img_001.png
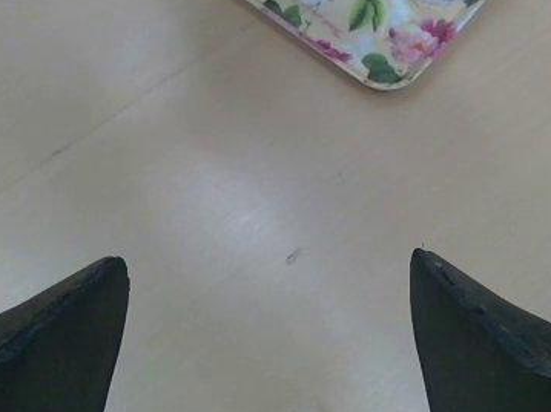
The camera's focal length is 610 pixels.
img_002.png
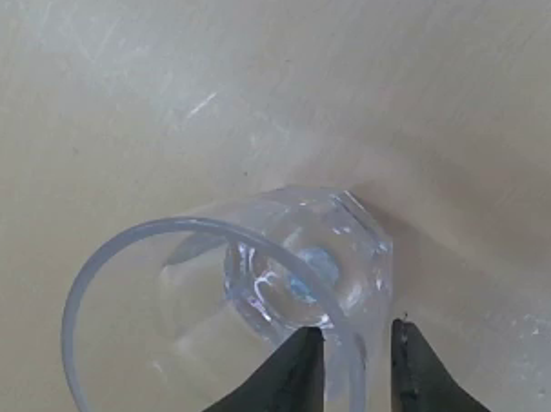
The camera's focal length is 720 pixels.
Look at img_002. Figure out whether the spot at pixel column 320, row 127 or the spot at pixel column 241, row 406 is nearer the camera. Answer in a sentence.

The closer one is the spot at pixel column 241, row 406.

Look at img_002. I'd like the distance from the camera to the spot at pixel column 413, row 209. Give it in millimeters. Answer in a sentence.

The depth is 192 mm.

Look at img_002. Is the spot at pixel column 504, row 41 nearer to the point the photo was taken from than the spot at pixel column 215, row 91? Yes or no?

Yes.

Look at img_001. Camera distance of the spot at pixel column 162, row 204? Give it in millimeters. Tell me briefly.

Close to 361 mm.

